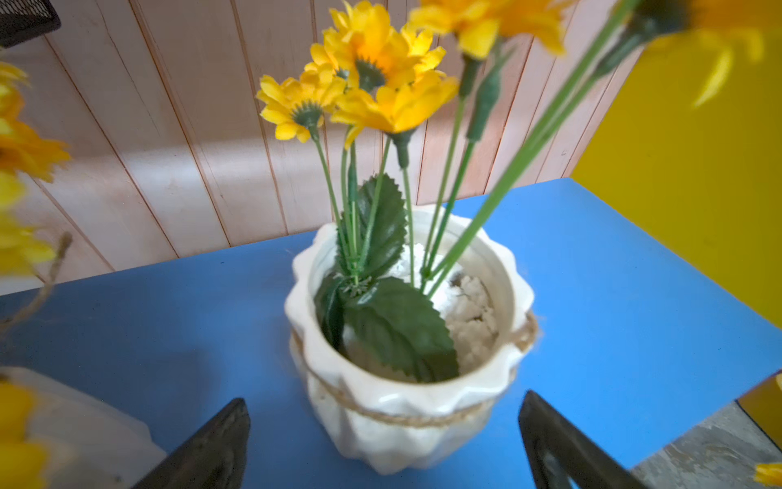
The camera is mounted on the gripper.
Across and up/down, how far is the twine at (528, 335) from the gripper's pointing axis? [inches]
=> right: 2 / up: 1
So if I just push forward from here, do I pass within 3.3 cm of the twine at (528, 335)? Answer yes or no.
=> no
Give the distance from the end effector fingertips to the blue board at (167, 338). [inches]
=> 5
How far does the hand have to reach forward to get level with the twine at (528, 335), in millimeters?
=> 8
